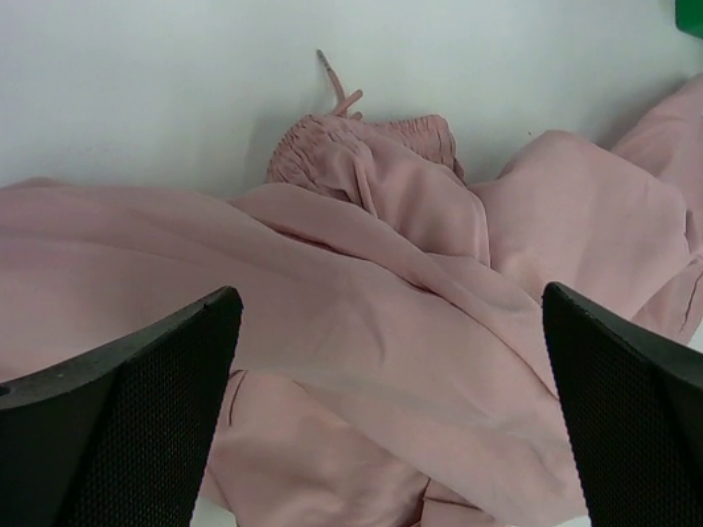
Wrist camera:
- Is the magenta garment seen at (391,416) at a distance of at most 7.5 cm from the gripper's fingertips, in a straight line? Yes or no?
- no
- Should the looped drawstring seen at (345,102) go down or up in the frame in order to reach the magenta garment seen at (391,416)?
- down
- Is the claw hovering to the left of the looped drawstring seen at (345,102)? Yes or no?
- no
